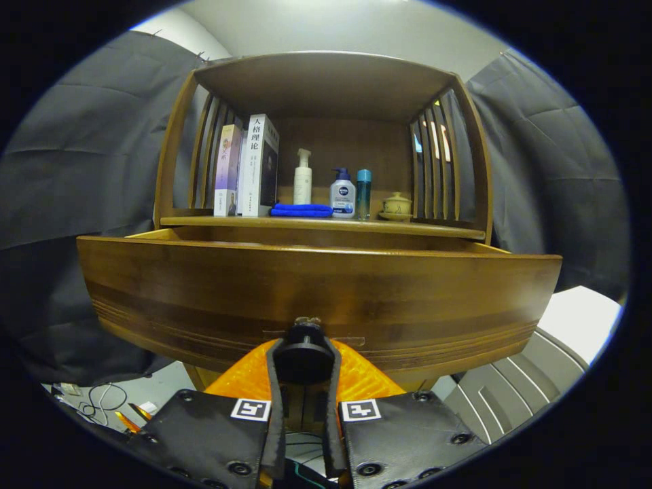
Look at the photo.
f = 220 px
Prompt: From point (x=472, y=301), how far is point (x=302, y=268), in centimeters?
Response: 14.5 cm

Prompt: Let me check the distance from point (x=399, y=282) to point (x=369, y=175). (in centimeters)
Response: 45.5 cm

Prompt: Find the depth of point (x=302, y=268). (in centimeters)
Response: 14.7 cm

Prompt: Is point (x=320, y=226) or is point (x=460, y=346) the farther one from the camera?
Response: point (x=320, y=226)

